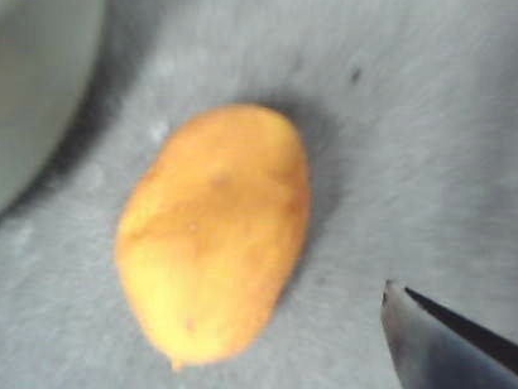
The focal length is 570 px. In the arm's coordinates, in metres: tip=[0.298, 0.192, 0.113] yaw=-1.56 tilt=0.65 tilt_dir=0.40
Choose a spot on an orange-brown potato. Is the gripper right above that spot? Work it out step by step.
Orange-brown potato: at (215, 219)
Going straight down, the gripper lands at: (229, 300)
Offset right in the image ≈ -0.004 m
Offset up in the image ≈ 0.026 m
Image right, in the arm's axes = (cos(yaw), sin(yaw)) = (cos(-1.56), sin(-1.56)) = (0.011, -1.000)
Image up, in the arm's axes = (-sin(yaw), cos(yaw)) = (1.000, 0.011)
Move = offset right × image right + offset up × image up = -0.004 × (0.011, -1.000) + 0.026 × (1.000, 0.011) = (0.026, 0.004) m
New position = tip + move = (0.298, 0.192) + (0.026, 0.004) = (0.324, 0.196) m
Distance to move = √(0.026² + 0.004²) = 0.026 m
Lined up (within 0.02 m)? 0.026 ≥ 0.02, so no
